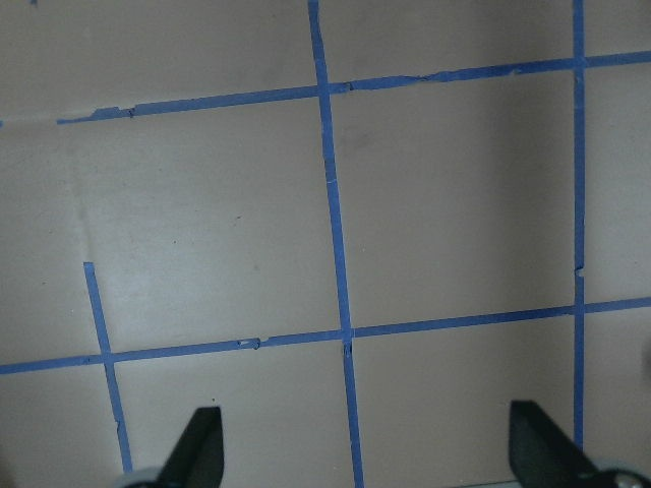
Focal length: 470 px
**Question:** Estimate the distance from the camera to the spot at pixel (x=18, y=153). Use cm. Digits only.
**Answer:** 44.3

**Question:** For this image, determine the depth of the spot at pixel (x=366, y=312). Use cm. Digits only.
**Answer:** 48.1

**Question:** Say the depth of the spot at pixel (x=48, y=33). Use cm. Digits only.
**Answer:** 42.3

**Question:** How far back from the lens is the spot at pixel (x=38, y=239) in cm? Digits only.
**Answer:** 45.9

